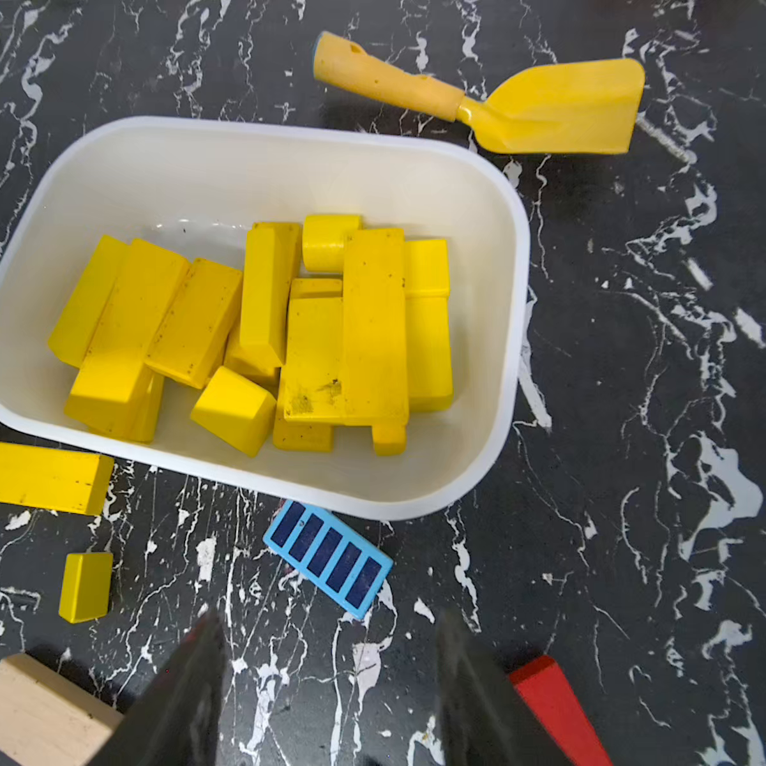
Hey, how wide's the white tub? 16.4 cm.
